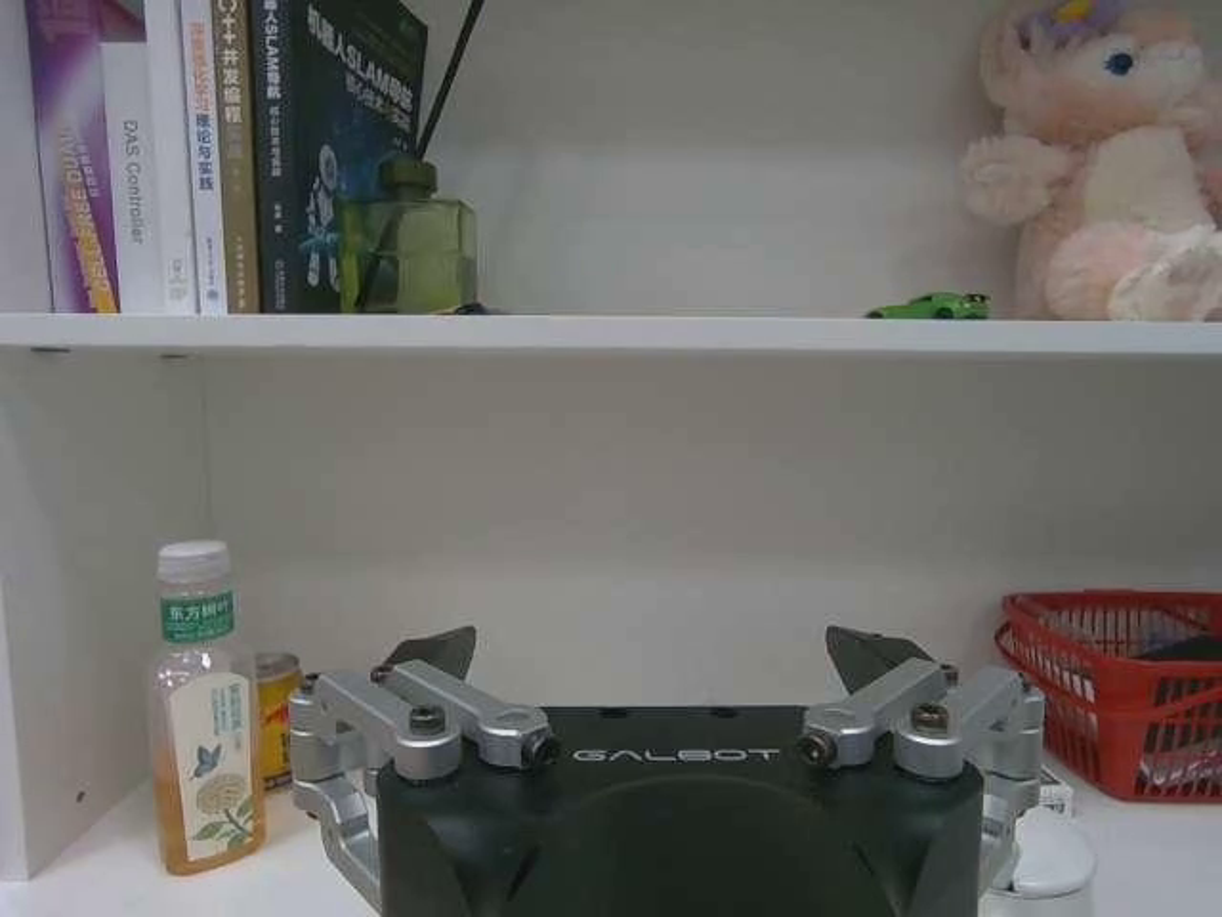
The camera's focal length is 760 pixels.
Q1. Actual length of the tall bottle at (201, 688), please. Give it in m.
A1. 0.206

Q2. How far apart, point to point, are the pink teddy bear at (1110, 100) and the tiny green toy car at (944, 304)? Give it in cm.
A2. 23.0

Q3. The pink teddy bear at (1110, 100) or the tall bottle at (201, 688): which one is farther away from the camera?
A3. pink teddy bear

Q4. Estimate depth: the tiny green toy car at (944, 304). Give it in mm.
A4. 501

